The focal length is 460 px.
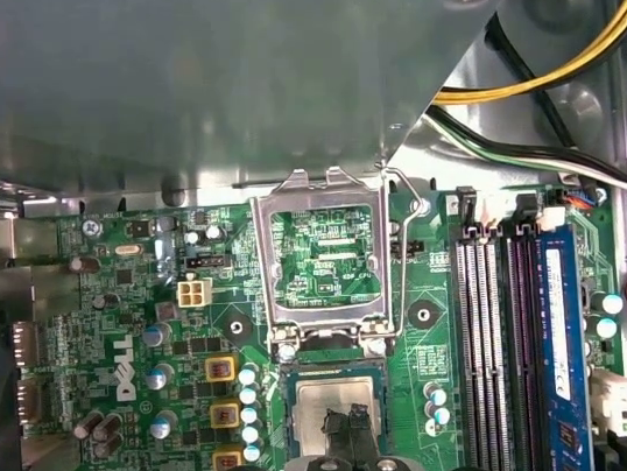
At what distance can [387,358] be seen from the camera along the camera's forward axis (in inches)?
7.26

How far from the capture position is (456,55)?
78 mm

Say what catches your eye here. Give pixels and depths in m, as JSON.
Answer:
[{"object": "green motherboard", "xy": [126, 314], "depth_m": 0.186}, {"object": "cpu", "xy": [337, 409], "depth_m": 0.175}]

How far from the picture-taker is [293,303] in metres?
0.186

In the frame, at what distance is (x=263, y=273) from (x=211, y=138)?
63 mm

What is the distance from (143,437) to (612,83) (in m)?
0.247

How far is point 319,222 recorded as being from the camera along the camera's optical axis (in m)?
0.187

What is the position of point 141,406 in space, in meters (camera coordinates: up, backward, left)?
(-0.069, -0.184, 0.069)

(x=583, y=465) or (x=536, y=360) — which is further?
(x=536, y=360)

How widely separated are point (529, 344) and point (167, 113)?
15.5cm

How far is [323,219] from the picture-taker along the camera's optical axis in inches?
7.35

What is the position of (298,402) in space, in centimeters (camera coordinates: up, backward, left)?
(-6.5, -17.7, 0.6)

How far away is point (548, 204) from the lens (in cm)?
18.5

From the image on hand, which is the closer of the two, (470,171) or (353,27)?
(353,27)

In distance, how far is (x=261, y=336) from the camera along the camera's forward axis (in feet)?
0.606

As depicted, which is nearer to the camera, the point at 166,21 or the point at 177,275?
the point at 166,21

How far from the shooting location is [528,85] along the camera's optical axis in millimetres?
150

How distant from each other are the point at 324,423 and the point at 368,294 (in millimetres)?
53
